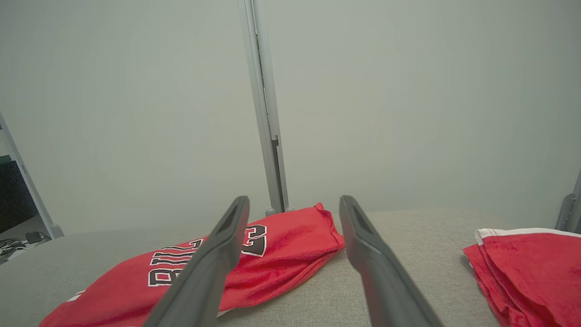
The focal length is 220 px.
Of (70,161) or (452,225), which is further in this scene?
(70,161)

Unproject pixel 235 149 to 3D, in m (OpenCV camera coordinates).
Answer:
(-0.185, -0.107, 0.760)

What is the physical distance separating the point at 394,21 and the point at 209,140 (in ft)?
2.123

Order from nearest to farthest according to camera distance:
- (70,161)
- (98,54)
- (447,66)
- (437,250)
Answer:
(437,250) → (447,66) → (98,54) → (70,161)

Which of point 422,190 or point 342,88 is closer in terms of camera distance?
point 342,88

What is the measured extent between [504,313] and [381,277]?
24.6 centimetres

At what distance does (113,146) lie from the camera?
0.792 metres

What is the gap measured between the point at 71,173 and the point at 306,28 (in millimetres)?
997

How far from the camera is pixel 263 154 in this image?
75.7 cm

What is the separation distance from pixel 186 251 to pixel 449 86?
30.73 inches

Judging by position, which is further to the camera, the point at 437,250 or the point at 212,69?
the point at 212,69

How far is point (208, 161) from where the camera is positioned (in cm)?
78.1

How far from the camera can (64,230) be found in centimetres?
94.1

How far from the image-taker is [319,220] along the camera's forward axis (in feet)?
1.286

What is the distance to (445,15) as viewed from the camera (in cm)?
58.5

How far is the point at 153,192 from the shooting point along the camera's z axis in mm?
840

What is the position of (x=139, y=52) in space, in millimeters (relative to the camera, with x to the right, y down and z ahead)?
(-468, -399, 681)

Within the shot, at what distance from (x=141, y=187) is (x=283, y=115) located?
1.956 feet

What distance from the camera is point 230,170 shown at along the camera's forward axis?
0.786m

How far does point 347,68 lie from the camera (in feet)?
2.134

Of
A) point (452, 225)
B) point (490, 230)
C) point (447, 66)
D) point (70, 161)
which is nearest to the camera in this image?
point (490, 230)

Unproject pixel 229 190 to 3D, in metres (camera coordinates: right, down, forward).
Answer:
(-0.219, 0.032, 0.811)

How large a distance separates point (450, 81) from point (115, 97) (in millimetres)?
1044
